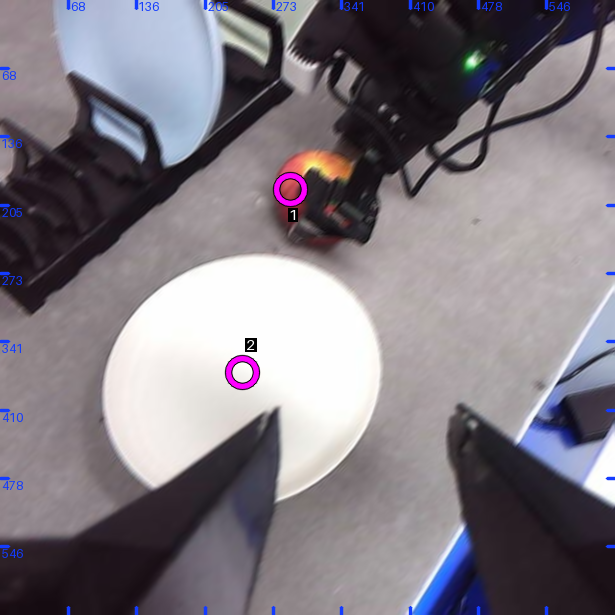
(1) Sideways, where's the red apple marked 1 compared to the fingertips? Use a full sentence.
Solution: The off-center distance of the red apple marked 1 from the gripper centerline is 6.1 cm to the left.
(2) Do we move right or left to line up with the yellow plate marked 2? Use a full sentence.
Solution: In the photo, the yellow plate marked 2 is found to the left of the gripper.
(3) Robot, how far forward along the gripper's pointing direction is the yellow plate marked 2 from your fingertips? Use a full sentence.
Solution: Projected onto the approach axis, the distance from the fingertips to the yellow plate marked 2 comes to 28.7 cm.
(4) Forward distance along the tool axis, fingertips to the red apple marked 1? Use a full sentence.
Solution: Along where the gripper points, the separation between its tips and the red apple marked 1 is 35.8 cm.
